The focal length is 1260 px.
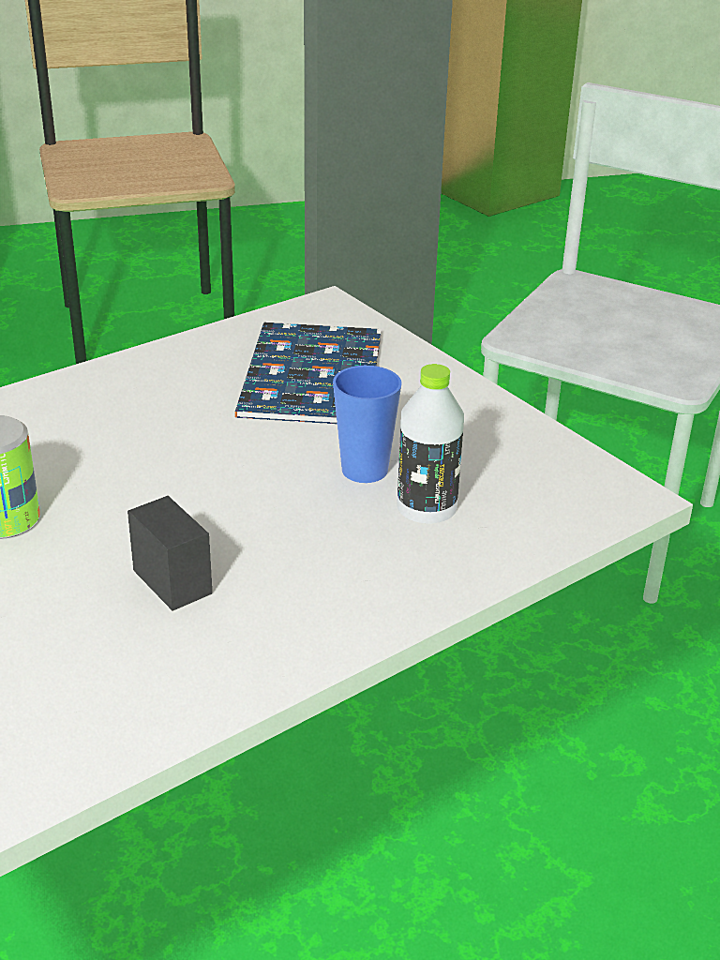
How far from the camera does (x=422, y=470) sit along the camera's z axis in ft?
4.292

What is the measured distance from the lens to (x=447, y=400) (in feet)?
4.208

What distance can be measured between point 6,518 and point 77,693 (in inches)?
9.87

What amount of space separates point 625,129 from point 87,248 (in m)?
1.908

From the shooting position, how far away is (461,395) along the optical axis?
157.1 centimetres

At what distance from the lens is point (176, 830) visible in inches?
78.31

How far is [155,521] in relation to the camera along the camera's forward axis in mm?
1210

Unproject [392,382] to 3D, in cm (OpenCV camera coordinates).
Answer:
(3.5, -10.6, 138.4)

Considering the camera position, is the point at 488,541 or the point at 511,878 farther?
the point at 511,878

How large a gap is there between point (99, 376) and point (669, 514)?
72.0 centimetres

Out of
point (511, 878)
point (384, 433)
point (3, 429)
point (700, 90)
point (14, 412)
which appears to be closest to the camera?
point (3, 429)

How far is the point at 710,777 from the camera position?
210.4 cm

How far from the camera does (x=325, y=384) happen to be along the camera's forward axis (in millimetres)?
1565

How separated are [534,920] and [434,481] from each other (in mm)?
870

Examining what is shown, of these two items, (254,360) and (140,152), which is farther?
(140,152)

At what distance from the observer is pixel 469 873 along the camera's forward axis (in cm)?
193.2

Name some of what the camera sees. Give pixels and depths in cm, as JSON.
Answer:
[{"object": "bottle", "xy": [430, 449], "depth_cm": 129.2}, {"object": "book", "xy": [302, 370], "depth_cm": 159.3}]

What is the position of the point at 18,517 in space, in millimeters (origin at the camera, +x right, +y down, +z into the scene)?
(-351, 38, 1296)
